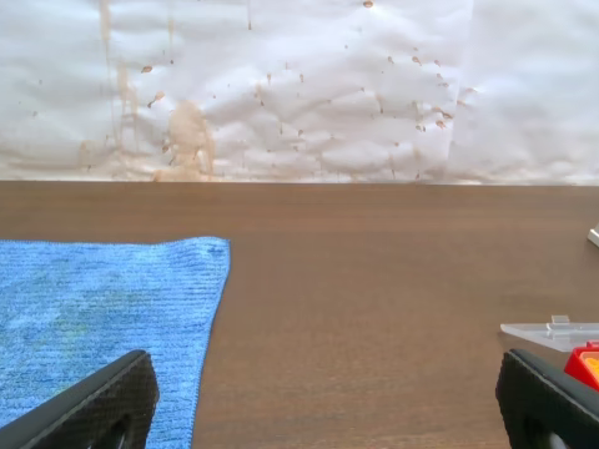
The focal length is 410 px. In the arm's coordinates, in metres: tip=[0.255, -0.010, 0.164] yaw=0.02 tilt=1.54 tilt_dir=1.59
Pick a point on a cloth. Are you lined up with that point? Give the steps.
Cloth: pixel (64, 317)
Spot straight below the gripper: below the picture
Offset right in the picture: about -0.218 m
Offset up in the picture: about 0.181 m
Picture right, in the arm's axes = (cos(yaw), sin(yaw)) = (cos(0.02), sin(0.02)) = (1.000, 0.020)
Picture up, in the arm's axes = (-sin(yaw), cos(yaw)) = (-0.020, 1.000)
Move = offset right * picture right + offset up * picture up = -0.218 * (1.000, 0.020) + 0.181 * (-0.020, 1.000) = (-0.222, 0.177) m
Goal = tip + move = (0.255, -0.010) + (-0.222, 0.177) = (0.033, 0.167) m
Length of the move = sqrt((-0.222)^2 + 0.177^2) = 0.284 m
Lined up (within 0.02 m)? 0.284 >= 0.02, so no
